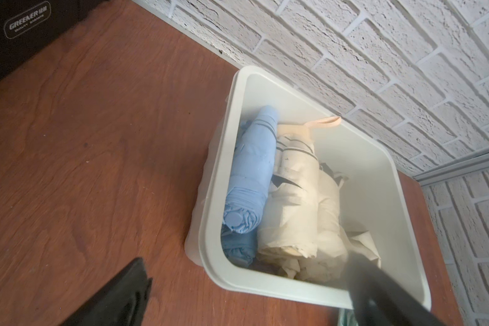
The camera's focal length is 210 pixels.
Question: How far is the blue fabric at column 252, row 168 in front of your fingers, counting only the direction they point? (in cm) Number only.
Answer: 10.7

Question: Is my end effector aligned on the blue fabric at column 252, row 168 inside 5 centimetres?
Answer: yes

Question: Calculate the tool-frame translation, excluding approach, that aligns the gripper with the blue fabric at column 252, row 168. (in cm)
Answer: 0.1 to the right, 2.4 down

